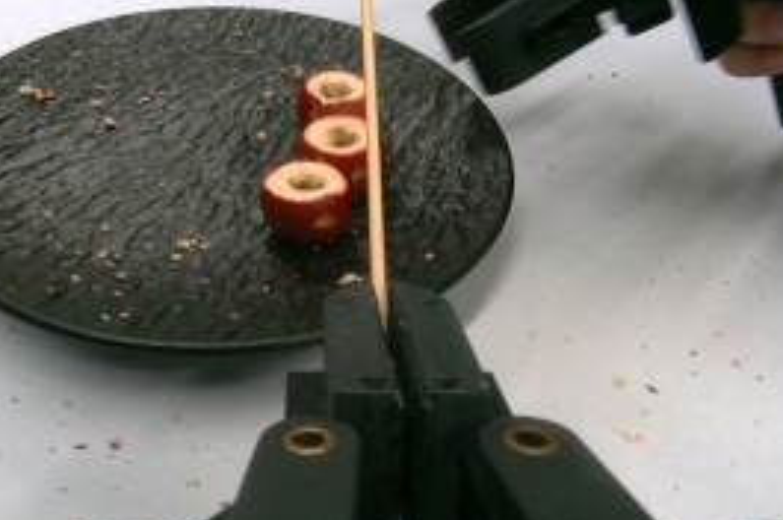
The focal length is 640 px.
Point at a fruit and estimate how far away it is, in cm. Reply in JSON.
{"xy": [305, 193], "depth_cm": 20.1}
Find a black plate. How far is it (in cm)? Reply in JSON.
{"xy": [87, 214], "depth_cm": 21.3}
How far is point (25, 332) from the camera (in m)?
0.19
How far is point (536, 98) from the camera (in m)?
0.31
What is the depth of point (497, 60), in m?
0.20
